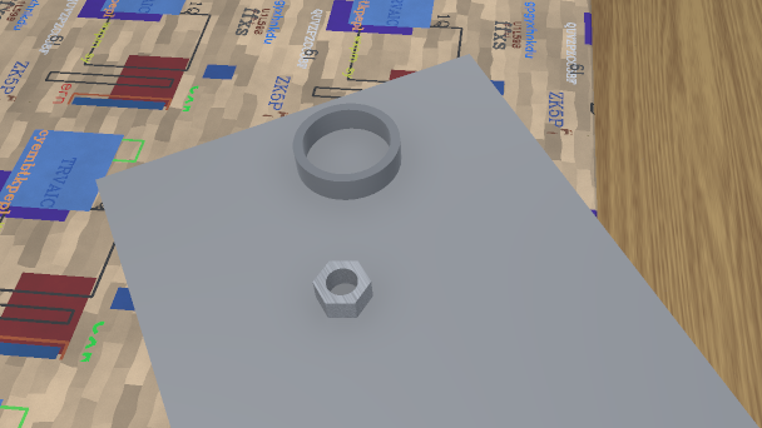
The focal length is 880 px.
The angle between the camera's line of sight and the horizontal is 51°.
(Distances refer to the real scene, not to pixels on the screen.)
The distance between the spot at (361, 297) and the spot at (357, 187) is 11.1 cm.
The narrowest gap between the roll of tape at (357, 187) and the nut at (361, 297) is 7.7 cm.
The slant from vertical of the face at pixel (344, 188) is 1°.
